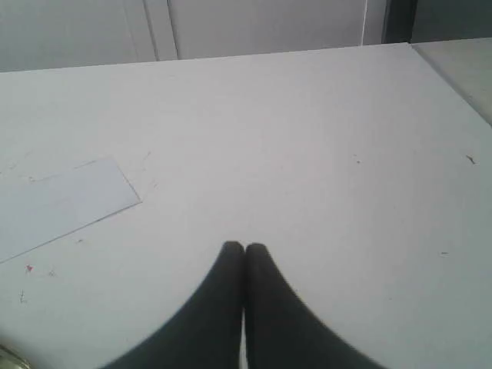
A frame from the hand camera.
How far in front of the tool tip does the white paper at (66, 202) sit along the gripper's pointing direction, ignoring sideways offset?
a) 27 cm b) 17 cm
a
Do I correct left or right to get aligned with the white paper at (66, 202)?
a) left b) right
a
